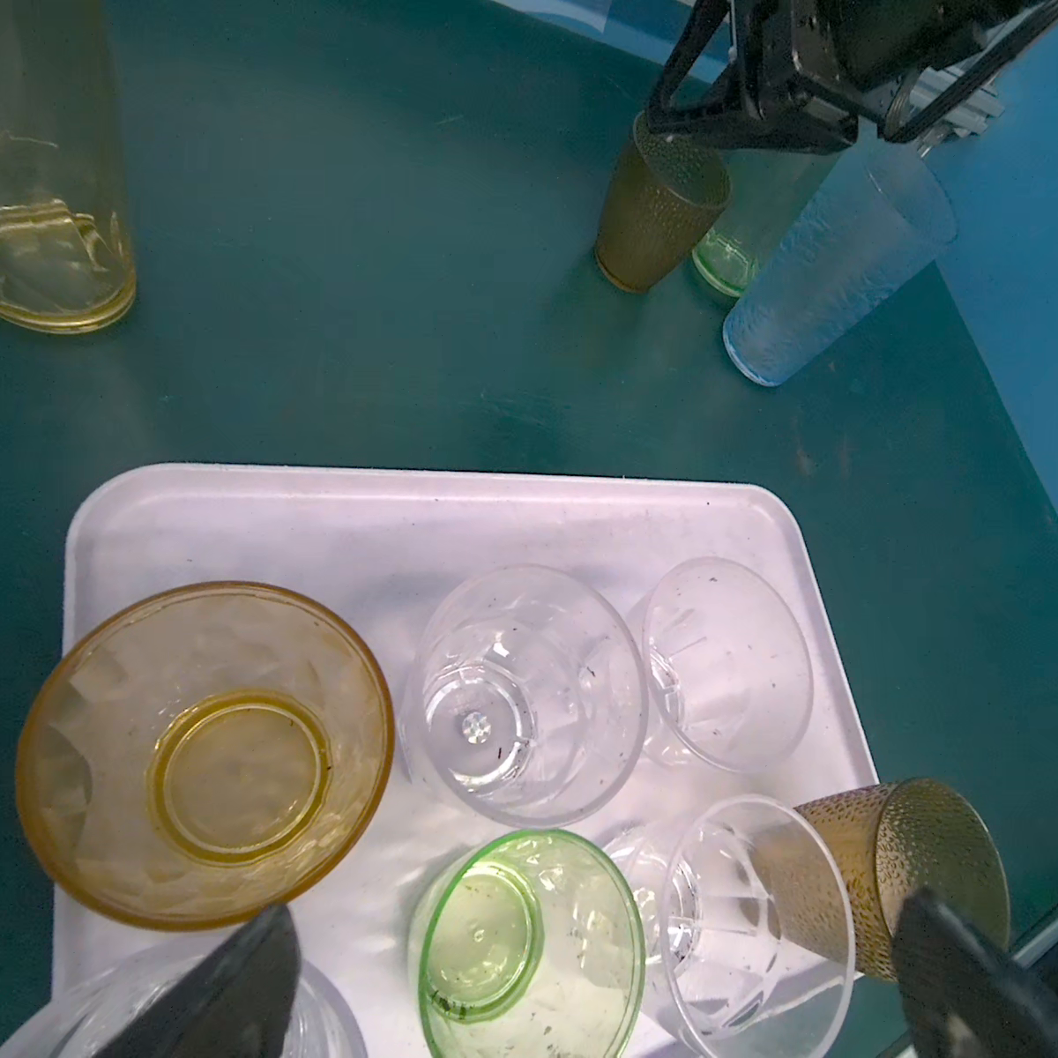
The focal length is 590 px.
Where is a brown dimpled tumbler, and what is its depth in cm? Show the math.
Pixel: (668, 192)
Opposite edges: (608, 188), (701, 236)
Span in pixels = √((701 - 608)² + (236 - 188)²) = 105 px
Actual span ≈ 6.4 cm
Distance from the camera = focal length × actual span / span in pixels = 590 × 6.4 / 105 = 36.0 cm
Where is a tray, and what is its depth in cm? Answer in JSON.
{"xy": [374, 541], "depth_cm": 27.1}
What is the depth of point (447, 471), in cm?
29.3
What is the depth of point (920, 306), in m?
0.602
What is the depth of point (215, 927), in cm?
13.9
